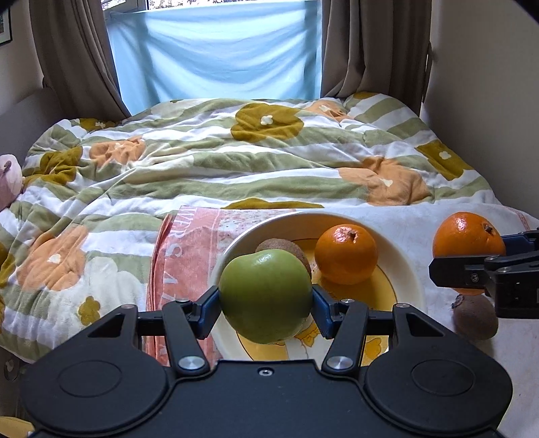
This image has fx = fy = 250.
Give your best guess for how wide the green apple is. I need it in centimeters. Answer in a sentence.
=> It measures about 4.9 centimeters.
Quick one: the kiwi near 468,308 or the green apple, which is farther out from the camera? Tell me briefly.
=> the kiwi
What distance is there between the white bowl near 296,225 and the green apple near 264,288, in centimeters? Answer in a sentence.
=> I get 16.1 centimeters.
For this image, determine the depth of the white bowl. I need it in centimeters. Answer in a sentence.
=> The depth is 27.3 centimeters.
